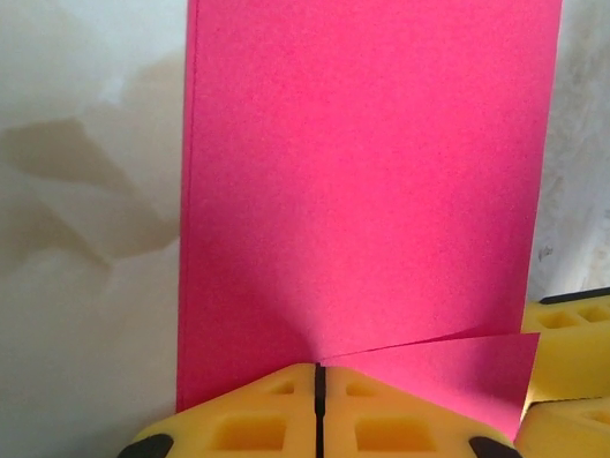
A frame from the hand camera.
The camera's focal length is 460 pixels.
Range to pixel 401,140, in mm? 93
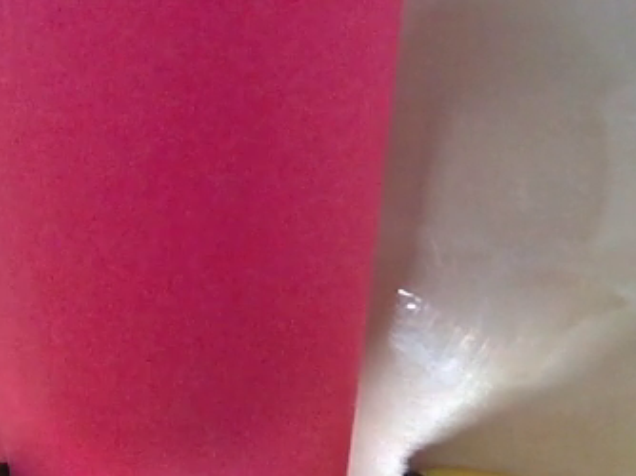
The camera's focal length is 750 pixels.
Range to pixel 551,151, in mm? 70
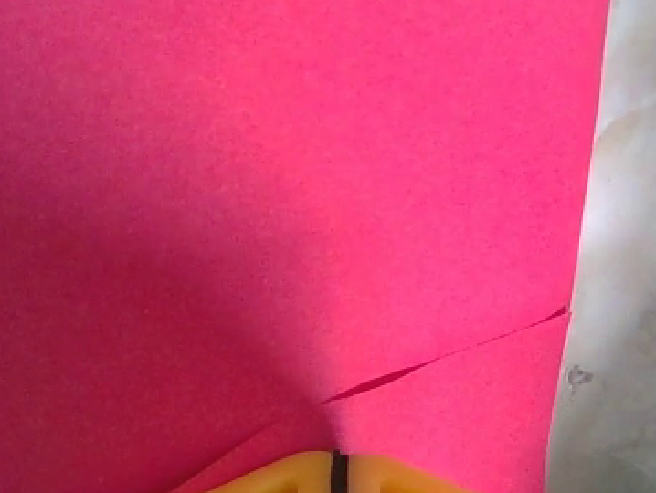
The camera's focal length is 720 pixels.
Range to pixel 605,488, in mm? 163
